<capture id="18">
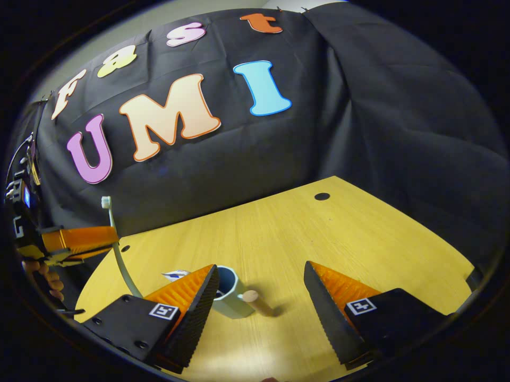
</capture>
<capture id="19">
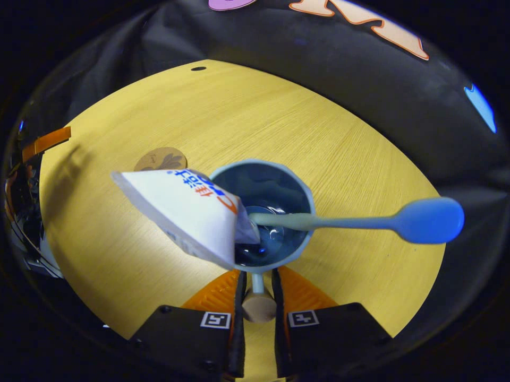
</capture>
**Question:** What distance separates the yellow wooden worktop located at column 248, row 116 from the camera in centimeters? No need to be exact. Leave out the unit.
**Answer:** 29

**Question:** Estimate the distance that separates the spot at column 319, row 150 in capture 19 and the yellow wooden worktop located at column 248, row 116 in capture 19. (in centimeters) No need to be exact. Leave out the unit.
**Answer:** 14

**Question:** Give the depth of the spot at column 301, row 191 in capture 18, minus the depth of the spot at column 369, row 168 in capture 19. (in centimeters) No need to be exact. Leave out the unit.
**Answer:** 34

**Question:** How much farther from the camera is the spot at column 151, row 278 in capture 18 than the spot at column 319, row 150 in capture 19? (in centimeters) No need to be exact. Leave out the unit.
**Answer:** 7

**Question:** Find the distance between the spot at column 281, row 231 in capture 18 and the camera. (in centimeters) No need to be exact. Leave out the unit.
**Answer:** 42

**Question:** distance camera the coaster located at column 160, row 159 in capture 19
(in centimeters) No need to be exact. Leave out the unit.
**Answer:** 22

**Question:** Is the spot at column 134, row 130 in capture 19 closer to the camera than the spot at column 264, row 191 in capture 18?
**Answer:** Yes.

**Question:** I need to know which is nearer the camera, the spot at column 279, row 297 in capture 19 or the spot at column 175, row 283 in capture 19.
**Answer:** spot at column 279, row 297 in capture 19

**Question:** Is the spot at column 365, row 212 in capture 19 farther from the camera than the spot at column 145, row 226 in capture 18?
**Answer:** No.

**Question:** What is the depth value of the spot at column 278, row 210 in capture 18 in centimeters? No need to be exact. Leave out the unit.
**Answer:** 53

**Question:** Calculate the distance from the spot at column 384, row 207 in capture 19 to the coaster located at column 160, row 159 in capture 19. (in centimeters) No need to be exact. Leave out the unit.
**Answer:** 36

